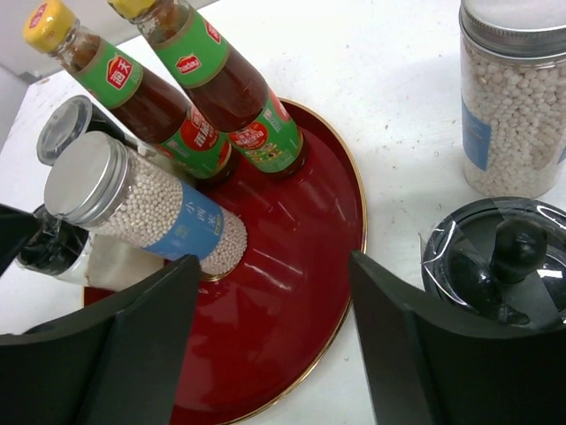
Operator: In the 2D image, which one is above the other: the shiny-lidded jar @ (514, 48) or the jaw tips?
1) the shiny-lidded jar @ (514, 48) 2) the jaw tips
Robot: 1
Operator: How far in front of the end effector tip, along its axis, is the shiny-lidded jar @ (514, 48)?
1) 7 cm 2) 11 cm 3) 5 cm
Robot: 3
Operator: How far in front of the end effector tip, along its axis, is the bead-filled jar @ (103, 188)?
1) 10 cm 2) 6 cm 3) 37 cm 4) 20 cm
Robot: 2
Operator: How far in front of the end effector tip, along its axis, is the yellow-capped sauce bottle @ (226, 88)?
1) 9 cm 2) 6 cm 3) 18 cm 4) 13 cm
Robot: 4
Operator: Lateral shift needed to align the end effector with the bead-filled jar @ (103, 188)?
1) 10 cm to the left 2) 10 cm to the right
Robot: 1
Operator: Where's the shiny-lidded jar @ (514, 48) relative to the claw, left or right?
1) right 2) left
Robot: 1
